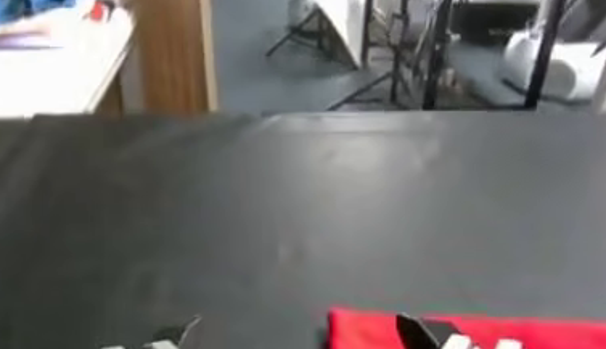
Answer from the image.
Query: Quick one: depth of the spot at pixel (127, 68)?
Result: 1042 mm
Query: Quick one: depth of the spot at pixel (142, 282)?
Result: 315 mm
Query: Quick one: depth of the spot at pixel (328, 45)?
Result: 3423 mm
